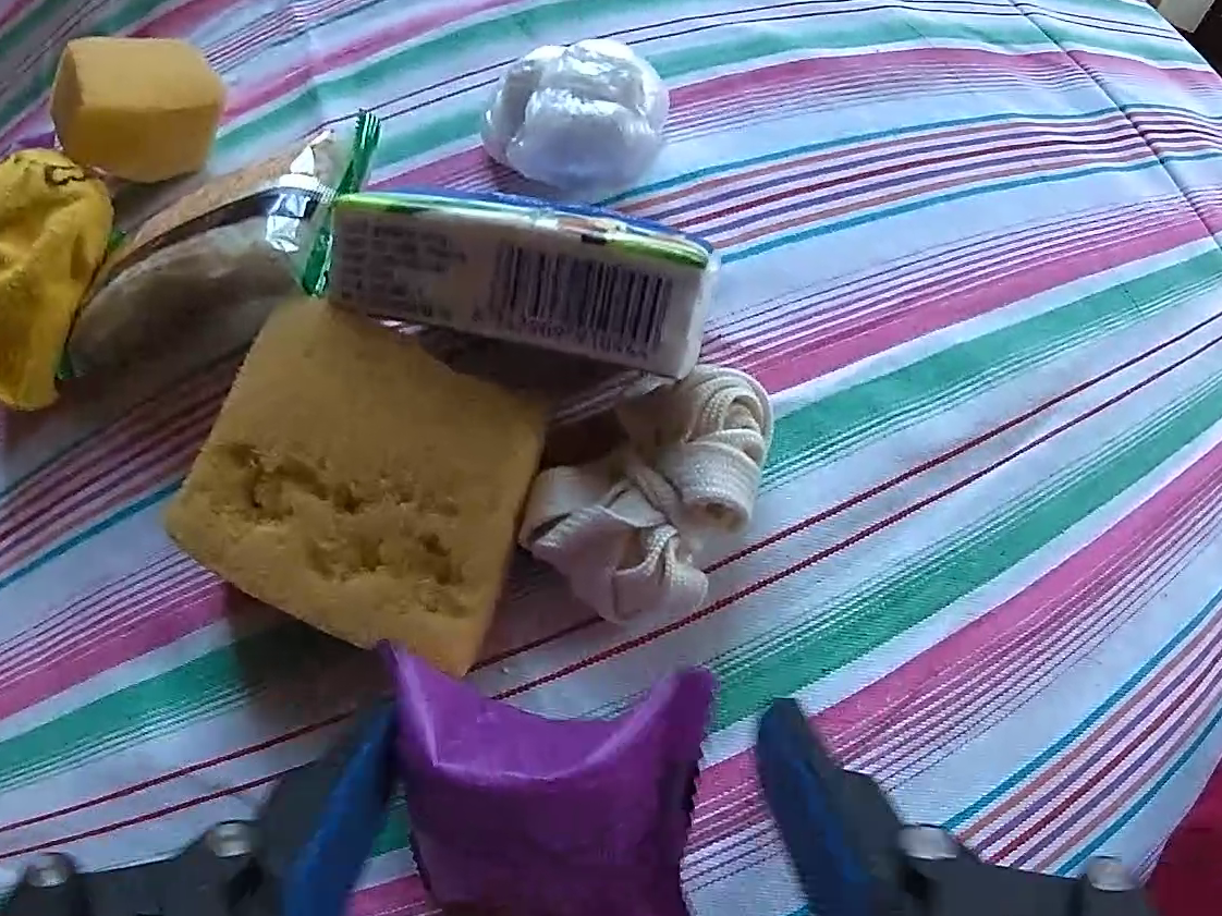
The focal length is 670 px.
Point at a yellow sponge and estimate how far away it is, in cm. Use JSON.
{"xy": [354, 487], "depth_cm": 12.0}
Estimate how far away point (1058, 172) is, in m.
0.171
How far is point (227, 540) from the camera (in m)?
0.118
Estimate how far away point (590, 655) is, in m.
0.139
